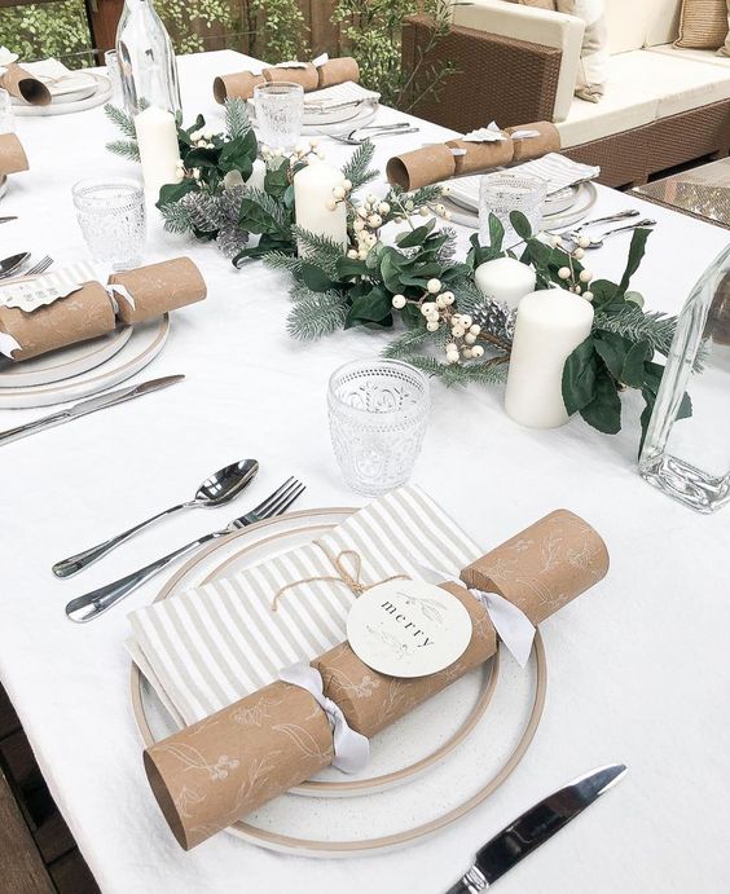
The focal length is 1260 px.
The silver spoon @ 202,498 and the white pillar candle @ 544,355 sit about 30 centimetres from each other.
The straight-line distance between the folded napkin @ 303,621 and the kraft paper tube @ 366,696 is 10 centimetres.
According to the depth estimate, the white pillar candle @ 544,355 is 102 centimetres from the camera.
